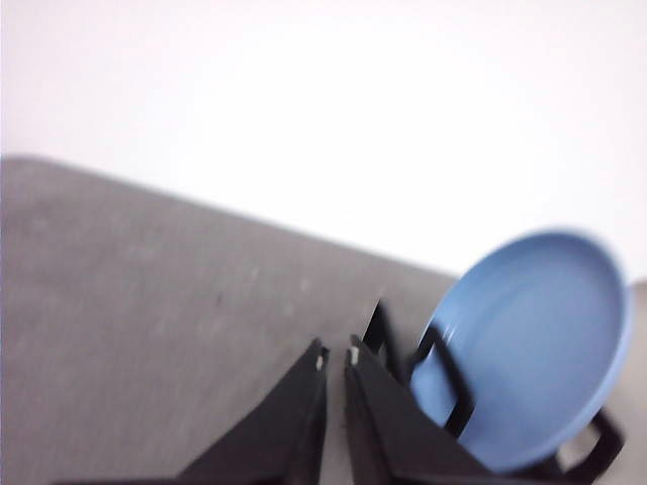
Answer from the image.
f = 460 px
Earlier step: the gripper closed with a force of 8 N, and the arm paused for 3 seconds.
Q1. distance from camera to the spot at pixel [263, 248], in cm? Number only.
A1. 64.1

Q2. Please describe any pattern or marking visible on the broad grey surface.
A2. The grey surface bears faint, pale speckles or streaks spread across it.

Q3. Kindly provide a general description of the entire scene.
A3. A broad grey surface extends across the view beneath a bright, nearly white background. On the right, a round blue dish stands tilted among black rack-like prongs. The dark tips of a gripper are visible at the bottom of the frame.

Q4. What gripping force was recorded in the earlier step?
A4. 8 N

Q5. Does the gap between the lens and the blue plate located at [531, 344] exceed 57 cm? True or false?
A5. False

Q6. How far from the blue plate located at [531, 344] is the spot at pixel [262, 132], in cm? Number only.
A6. 48.4

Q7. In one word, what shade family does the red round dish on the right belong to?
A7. Blue

